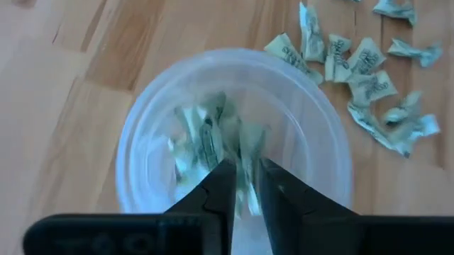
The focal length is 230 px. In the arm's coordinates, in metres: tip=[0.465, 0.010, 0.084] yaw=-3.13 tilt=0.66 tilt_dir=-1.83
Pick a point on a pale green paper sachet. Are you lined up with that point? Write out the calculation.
Pale green paper sachet: pixel (428, 55)
Where the gripper would land, going straight down: (221, 180)
Error right in the image ≈ 0.219 m
Error up in the image ≈ 0.130 m
Image right, in the arm's axes = (cos(yaw), sin(yaw)) = (cos(-3.13), sin(-3.13)) = (-1.000, -0.012)
Image up, in the arm's axes = (-sin(yaw), cos(yaw)) = (0.012, -1.000)
Move = error right · image right + error up · image up = 0.219 · (-1.000, -0.012) + 0.130 · (0.012, -1.000) = (-0.217, -0.133) m
Target = tip + move = (0.465, 0.010) + (-0.217, -0.133) = (0.248, -0.123) m
Distance to move = √((-0.217)² + (-0.133)²) = 0.255 m
Lined up (within 0.02 m)? 0.255 ≥ 0.02, so no
